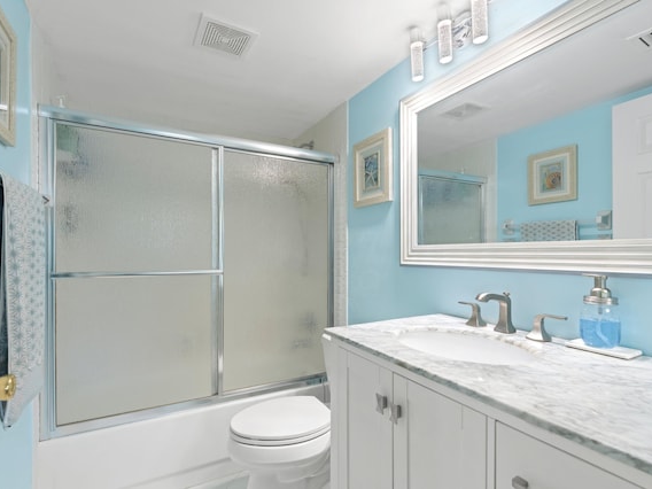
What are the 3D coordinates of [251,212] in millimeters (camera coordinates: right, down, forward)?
(-446, -188, 2010)

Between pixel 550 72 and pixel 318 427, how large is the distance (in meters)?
1.54

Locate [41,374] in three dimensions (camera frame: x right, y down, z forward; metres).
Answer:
(-0.90, 0.41, 1.04)

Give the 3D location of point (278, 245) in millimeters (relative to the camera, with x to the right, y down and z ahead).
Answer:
(-299, 4, 2092)

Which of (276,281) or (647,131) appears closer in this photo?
(647,131)

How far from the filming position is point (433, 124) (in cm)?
152

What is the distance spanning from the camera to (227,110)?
7.53 ft

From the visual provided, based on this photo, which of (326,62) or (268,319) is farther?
(268,319)

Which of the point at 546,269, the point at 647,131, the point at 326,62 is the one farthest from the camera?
the point at 326,62

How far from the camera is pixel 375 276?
6.22 feet

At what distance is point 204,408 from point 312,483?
69 centimetres

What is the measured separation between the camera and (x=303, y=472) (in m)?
1.39

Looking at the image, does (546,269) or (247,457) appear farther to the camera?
(247,457)

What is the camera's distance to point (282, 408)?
5.14ft

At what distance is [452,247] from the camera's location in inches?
55.6

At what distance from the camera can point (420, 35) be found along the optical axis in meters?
1.47

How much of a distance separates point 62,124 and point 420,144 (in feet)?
5.41

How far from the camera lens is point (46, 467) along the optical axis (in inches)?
56.1

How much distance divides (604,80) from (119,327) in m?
2.12

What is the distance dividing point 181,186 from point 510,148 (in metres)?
1.55

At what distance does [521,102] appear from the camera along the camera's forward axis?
120 centimetres

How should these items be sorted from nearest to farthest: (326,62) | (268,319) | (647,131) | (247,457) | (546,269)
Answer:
(647,131)
(546,269)
(247,457)
(326,62)
(268,319)

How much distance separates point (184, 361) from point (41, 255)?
963 mm
